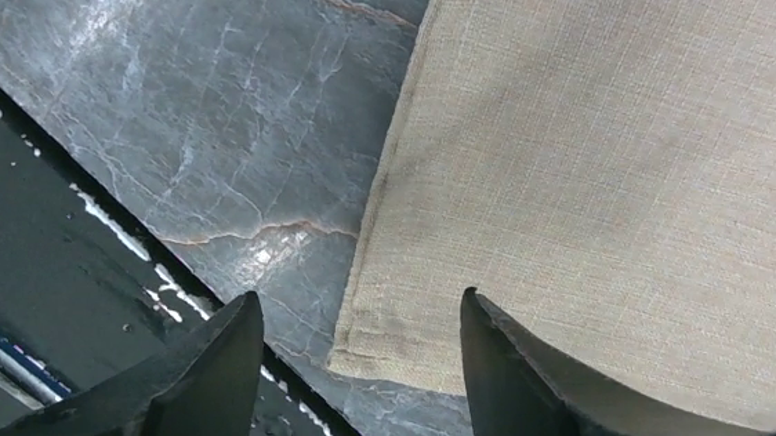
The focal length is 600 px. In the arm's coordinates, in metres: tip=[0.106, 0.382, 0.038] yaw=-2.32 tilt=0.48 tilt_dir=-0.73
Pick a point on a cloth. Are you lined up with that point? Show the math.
Cloth: pixel (668, 169)
Going straight down, the gripper lands at: (363, 255)
Gap right in the picture ≈ 0.083 m
Gap up in the picture ≈ 0.028 m
Picture right, in the arm's axes = (cos(yaw), sin(yaw)) = (cos(-2.32), sin(-2.32)) = (-0.681, -0.732)
Picture up, in the arm's axes = (-sin(yaw), cos(yaw)) = (0.732, -0.681)
Move = gap right · picture right + gap up · picture up = 0.083 · (-0.681, -0.732) + 0.028 · (0.732, -0.681) = (-0.036, -0.080) m
Goal = tip + move = (0.106, 0.382) + (-0.036, -0.080) = (0.070, 0.302) m
Length of the move = √((-0.036)² + (-0.080)²) = 0.088 m
Lined up (within 0.02 m)? 0.088 ≥ 0.02, so no
